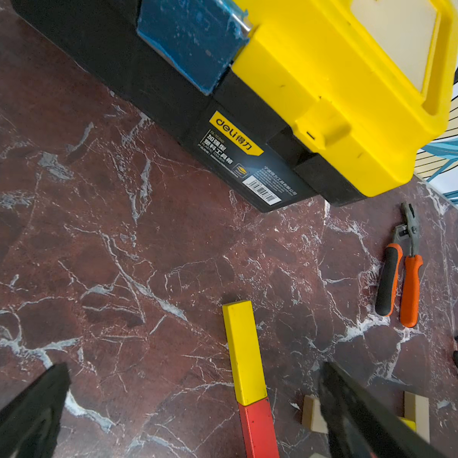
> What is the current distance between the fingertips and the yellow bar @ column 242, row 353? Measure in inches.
Around 7.3 inches, I'd say.
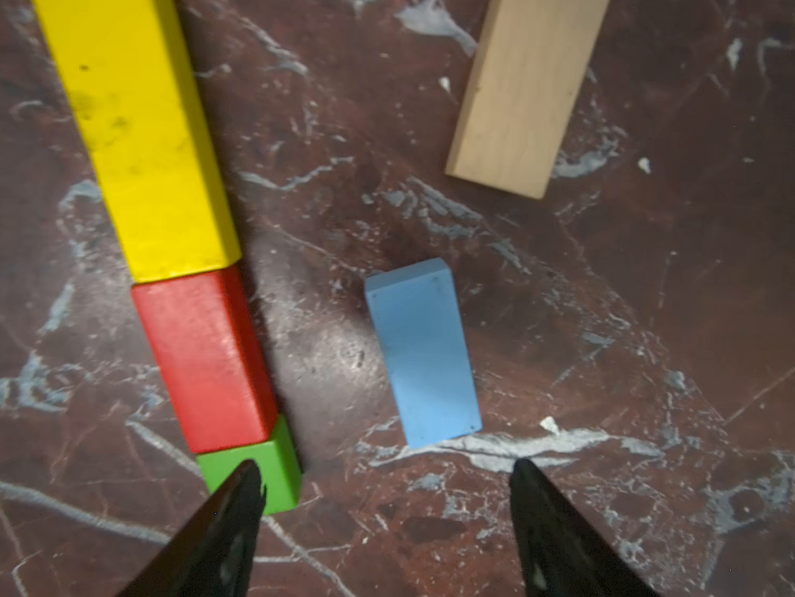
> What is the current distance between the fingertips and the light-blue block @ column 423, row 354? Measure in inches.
Around 1.6 inches, I'd say.
